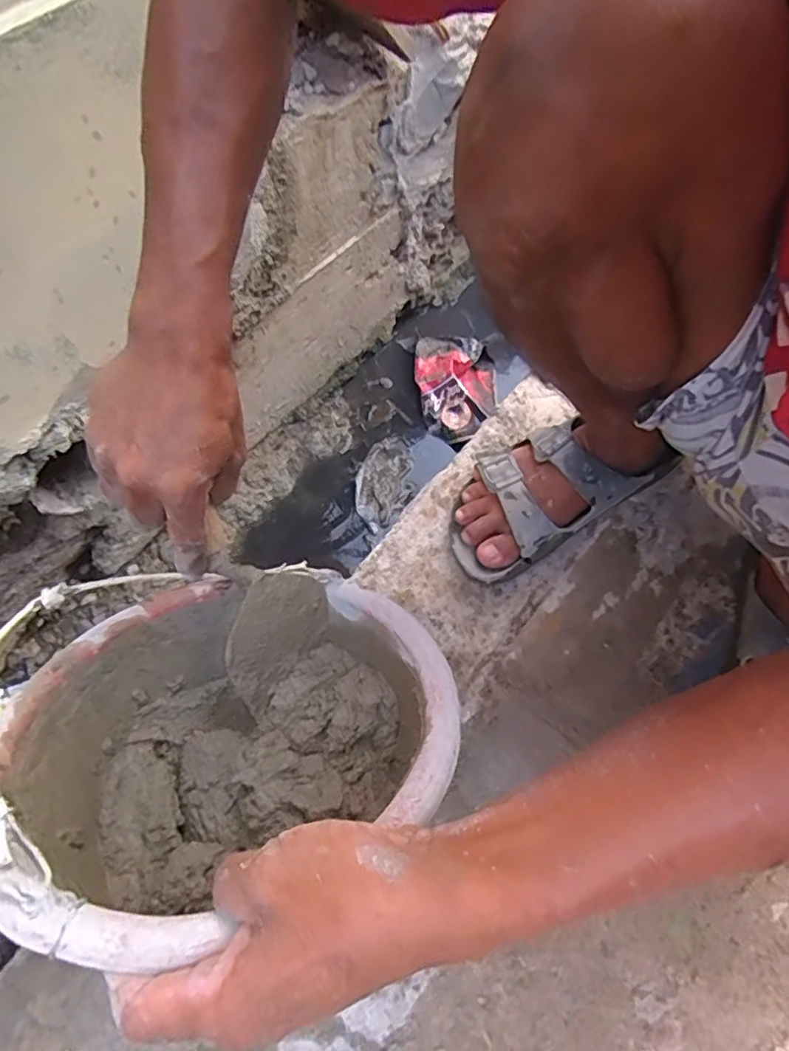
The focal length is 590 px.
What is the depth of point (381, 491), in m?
0.990
